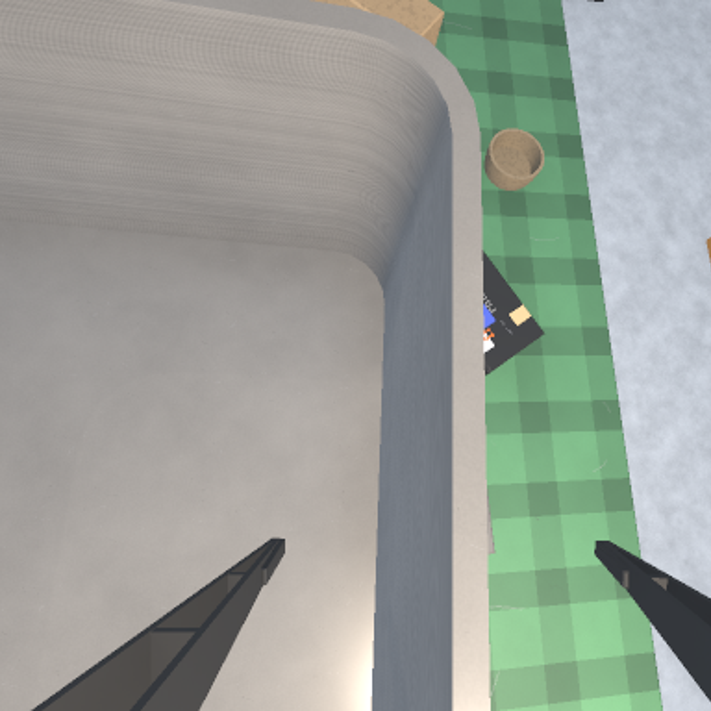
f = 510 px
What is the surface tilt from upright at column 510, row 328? Roughly 90°.
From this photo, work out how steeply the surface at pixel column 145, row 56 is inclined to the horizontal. Roughly 90°.
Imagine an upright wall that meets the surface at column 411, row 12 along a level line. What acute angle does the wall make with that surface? Roughly 90°.
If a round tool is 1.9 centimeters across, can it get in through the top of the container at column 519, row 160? Yes.
